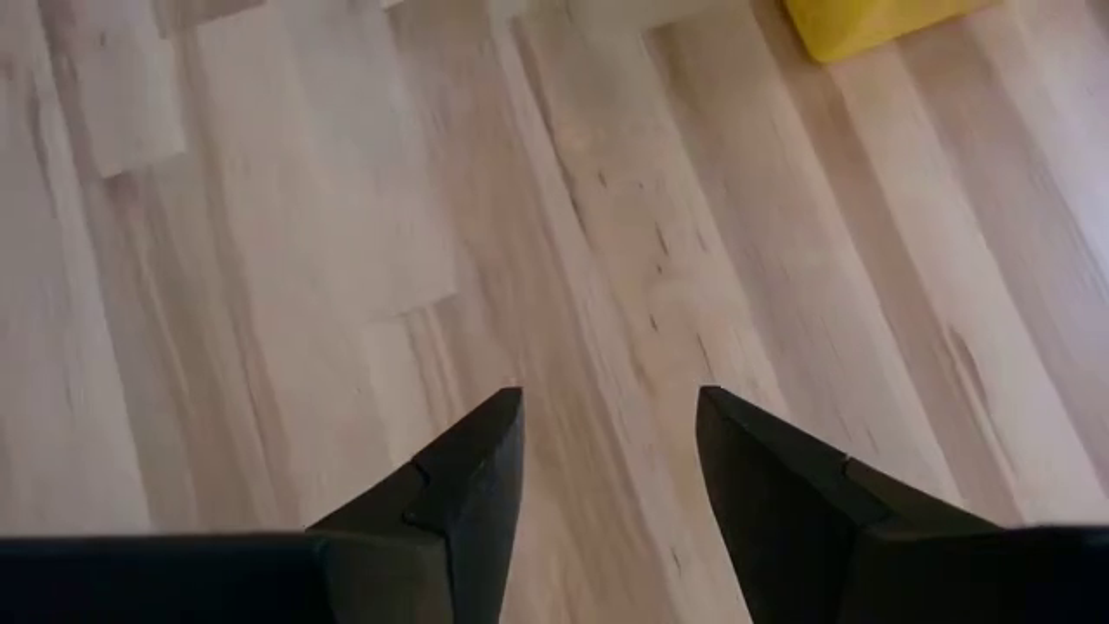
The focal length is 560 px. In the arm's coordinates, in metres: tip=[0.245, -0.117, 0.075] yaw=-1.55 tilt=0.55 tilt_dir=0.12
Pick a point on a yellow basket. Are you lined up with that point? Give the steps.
Yellow basket: pixel (844, 26)
Where the gripper would land: (613, 414)
Error right in the image ≈ 0.078 m
Error up in the image ≈ 0.127 m
Image right, in the arm's axes = (cos(yaw), sin(yaw)) = (cos(-1.55), sin(-1.55)) = (0.021, -1.000)
Image up, in the arm's axes = (-sin(yaw), cos(yaw)) = (1.000, 0.021)
Move = error right × image right + error up × image up = 0.078 × (0.021, -1.000) + 0.127 × (1.000, 0.021) = (0.129, -0.075) m
Goal = tip + move = (0.245, -0.117) + (0.129, -0.075) = (0.374, -0.192) m
Length of the move = √(0.129² + (-0.075)²) = 0.149 m
Lined up (within 0.02 m)? 0.149 ≥ 0.02, so no
